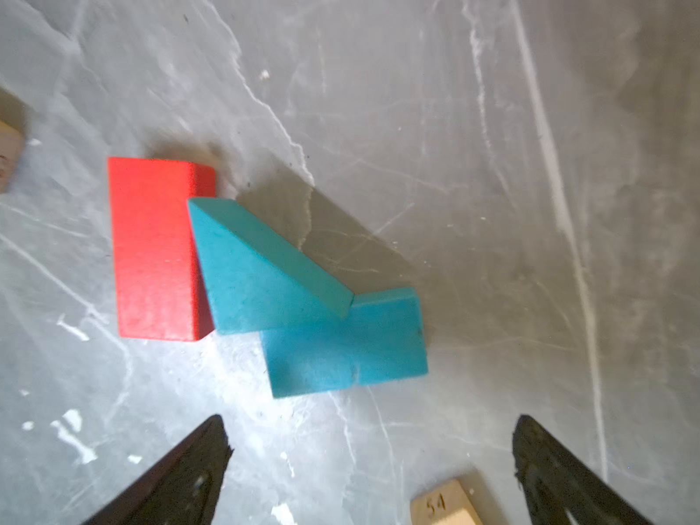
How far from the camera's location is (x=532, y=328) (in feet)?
0.397

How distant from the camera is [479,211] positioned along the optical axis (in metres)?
0.115

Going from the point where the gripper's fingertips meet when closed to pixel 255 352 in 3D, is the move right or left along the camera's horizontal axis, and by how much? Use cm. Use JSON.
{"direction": "left", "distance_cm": 4.3}

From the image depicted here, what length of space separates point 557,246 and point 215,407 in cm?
15.7

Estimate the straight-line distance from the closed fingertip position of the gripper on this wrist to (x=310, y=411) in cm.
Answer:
4.1

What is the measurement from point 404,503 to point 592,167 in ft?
0.509

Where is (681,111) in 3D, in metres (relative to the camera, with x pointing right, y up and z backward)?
(0.126, 0.053, -0.108)

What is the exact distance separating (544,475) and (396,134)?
0.359 feet

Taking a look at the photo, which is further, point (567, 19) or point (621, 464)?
point (621, 464)

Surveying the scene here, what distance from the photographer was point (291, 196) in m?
0.116

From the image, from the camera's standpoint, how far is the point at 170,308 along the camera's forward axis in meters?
0.108

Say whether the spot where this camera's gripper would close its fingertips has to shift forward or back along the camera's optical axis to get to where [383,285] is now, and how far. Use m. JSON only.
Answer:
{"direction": "forward", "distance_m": 0.024}

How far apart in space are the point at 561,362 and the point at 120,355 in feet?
0.617

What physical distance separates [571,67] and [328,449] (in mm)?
174

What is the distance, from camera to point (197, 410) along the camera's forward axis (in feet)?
0.430

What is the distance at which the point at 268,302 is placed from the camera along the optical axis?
0.310ft

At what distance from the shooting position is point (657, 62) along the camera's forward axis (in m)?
0.106

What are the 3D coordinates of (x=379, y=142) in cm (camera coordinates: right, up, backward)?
(1.2, 4.3, -11.3)

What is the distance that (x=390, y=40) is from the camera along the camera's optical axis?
108mm

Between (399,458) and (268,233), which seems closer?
(268,233)

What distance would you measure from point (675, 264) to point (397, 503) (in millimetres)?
152

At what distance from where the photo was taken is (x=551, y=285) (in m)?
0.118

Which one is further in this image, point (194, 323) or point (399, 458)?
point (399, 458)

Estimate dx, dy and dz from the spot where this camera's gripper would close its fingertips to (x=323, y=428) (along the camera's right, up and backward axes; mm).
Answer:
(-15, -18, -35)

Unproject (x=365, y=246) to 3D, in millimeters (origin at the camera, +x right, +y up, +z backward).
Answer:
(6, 6, -118)
